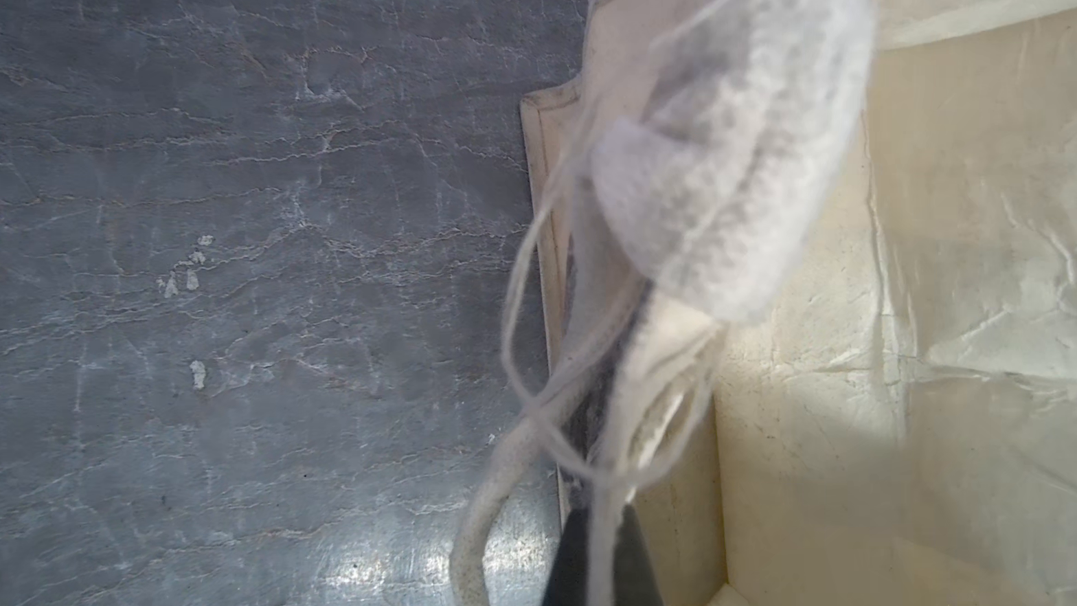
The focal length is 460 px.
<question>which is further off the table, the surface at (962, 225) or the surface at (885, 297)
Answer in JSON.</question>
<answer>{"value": "surface at (962, 225)"}</answer>
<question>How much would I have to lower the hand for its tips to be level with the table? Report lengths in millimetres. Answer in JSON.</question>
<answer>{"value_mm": 208}</answer>
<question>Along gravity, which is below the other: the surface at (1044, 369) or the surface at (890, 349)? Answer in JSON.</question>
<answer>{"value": "surface at (890, 349)"}</answer>
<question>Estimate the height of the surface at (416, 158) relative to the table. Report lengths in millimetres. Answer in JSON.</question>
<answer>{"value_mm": 0}</answer>
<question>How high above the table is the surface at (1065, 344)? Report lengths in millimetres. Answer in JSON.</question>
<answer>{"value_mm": 168}</answer>
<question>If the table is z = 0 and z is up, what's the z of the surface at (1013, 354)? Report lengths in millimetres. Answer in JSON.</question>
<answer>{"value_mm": 150}</answer>
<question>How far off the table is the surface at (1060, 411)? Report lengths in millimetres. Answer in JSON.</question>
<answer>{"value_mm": 161}</answer>
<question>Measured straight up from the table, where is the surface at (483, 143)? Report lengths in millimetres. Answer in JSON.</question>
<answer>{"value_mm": 0}</answer>
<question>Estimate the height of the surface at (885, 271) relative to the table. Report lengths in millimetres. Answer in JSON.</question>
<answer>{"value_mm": 106}</answer>
